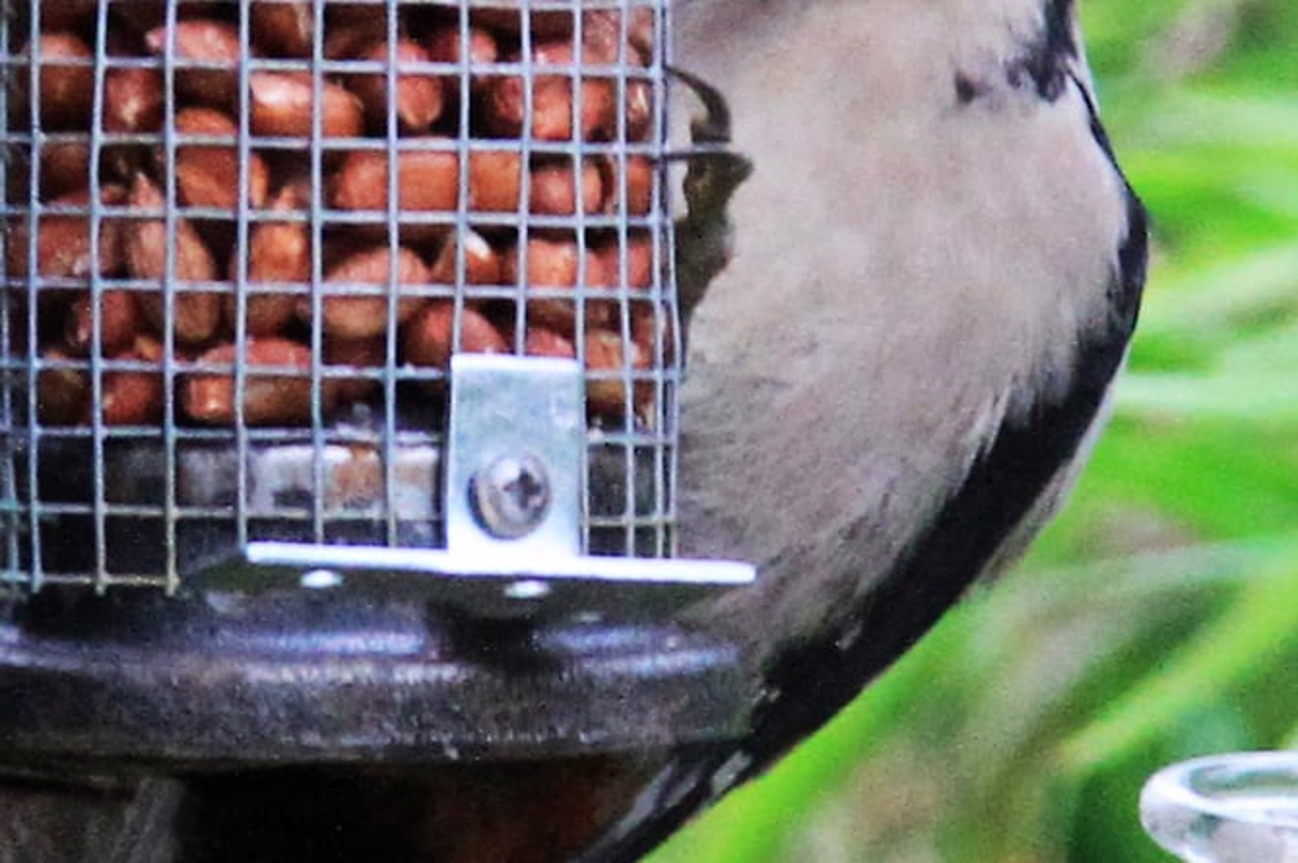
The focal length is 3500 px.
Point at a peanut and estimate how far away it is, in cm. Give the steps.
Position in the image: (187, 268)
Edge pixels: (134, 177), (200, 342)
Size in pixels = √((200 − 134)² + (342 − 177)²) = 178 px
Real size ≈ 1.6 cm
Distance from the camera = focal length × real size / size in pixels = 3500 × 1.6 / 178 = 31.5 cm
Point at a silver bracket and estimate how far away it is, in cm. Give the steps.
Position in the image: (501, 518)
Edge pixels: (194, 580), (749, 565)
Size in pixels = √((749 − 194)² + (580 − 565)²) = 555 px
Real size ≈ 4.7 cm
Distance from the camera = focal length × real size / size in pixels = 3500 × 4.7 / 555 = 29.6 cm
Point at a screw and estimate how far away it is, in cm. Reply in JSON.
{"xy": [511, 495], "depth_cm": 30.0}
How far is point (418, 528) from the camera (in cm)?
30.5
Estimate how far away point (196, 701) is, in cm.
29.1
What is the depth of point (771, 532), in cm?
39.8
